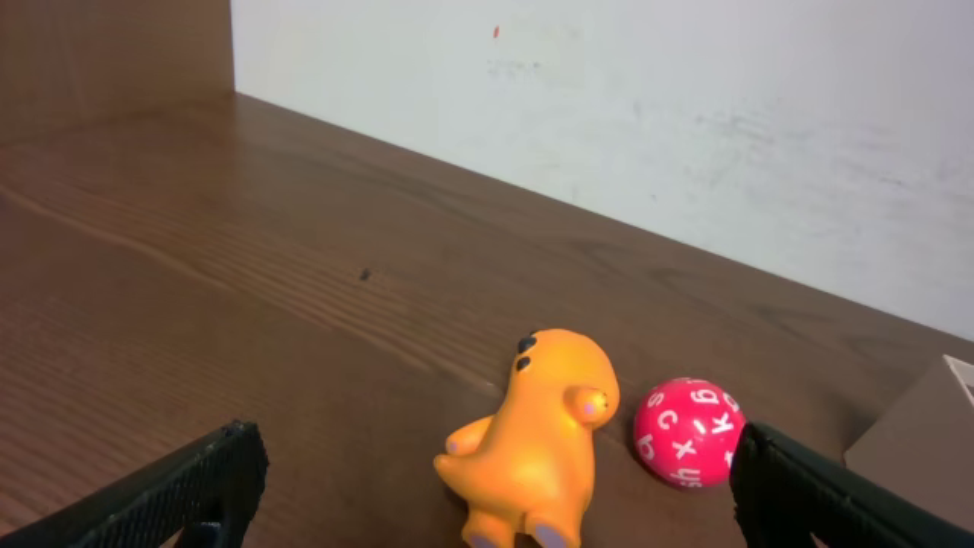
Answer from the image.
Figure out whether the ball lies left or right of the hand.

Right.

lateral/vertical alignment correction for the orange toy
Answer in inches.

1 inch right and 4 inches down.

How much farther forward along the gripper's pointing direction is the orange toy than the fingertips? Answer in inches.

4 inches.

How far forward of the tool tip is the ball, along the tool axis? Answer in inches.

6 inches.

